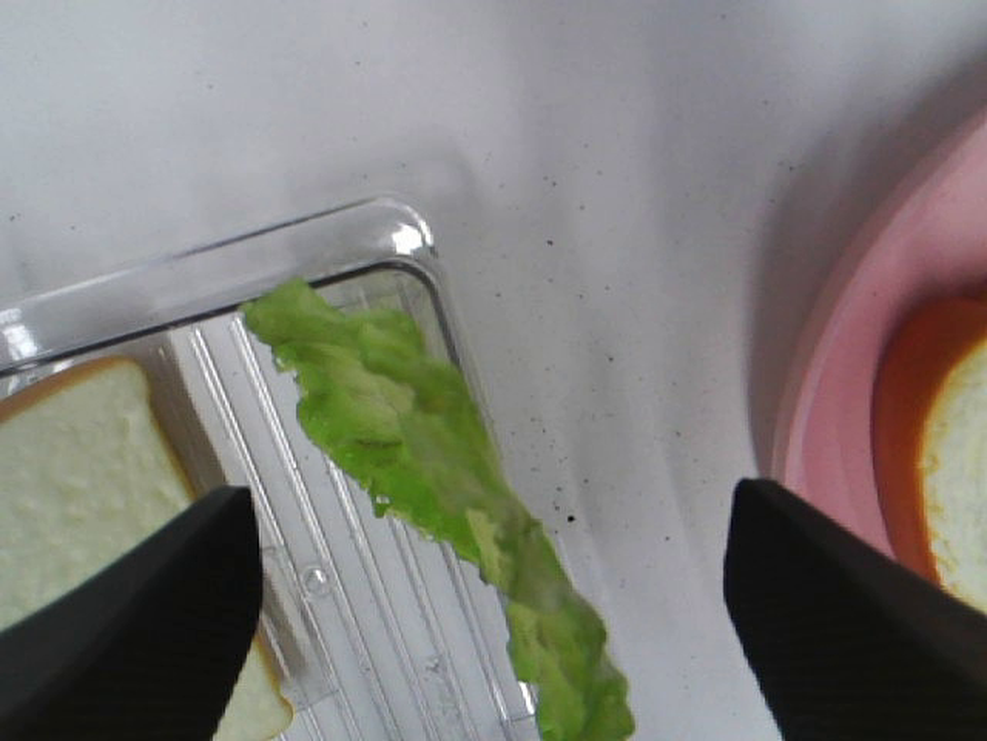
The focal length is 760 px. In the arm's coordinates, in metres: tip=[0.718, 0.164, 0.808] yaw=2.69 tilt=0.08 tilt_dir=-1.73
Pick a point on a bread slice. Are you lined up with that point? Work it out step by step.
Bread slice: pixel (94, 479)
Going straight down, the gripper lands at: (492, 373)
Offset right in the picture: about -0.089 m
Offset up in the picture: about -0.016 m
Picture right, in the arm's axes = (cos(yaw), sin(yaw)) = (cos(2.69), sin(2.69)) = (-0.900, 0.436)
Picture up, in the arm's axes = (-sin(yaw), cos(yaw)) = (-0.436, -0.900)
Move = offset right * picture right + offset up * picture up = -0.089 * (-0.900, 0.436) + (-0.016) * (-0.436, -0.900) = (0.087, -0.024) m
Target = tip + move = (0.718, 0.164) + (0.087, -0.024) = (0.805, 0.140) m
Length of the move = sqrt(0.087^2 + (-0.024)^2) = 0.090 m
Lined up (within 0.02 m)? 0.090 >= 0.02, so no
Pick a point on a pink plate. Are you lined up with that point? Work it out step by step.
Pink plate: pixel (919, 250)
Going straight down, the gripper lands at: (492, 373)
Offset right in the picture: about 0.098 m
Offset up in the picture: about 0.036 m
Picture right, in the arm's axes = (cos(yaw), sin(yaw)) = (cos(2.69), sin(2.69)) = (-0.900, 0.436)
Picture up, in the arm's axes = (-sin(yaw), cos(yaw)) = (-0.436, -0.900)
Move = offset right * picture right + offset up * picture up = 0.098 * (-0.900, 0.436) + 0.036 * (-0.436, -0.900) = (-0.104, 0.010) m
Target = tip + move = (0.718, 0.164) + (-0.104, 0.010) = (0.614, 0.174) m
Length of the move = sqrt((-0.104)^2 + 0.010^2) = 0.104 m
Lined up (within 0.02 m)? 0.104 >= 0.02, so no
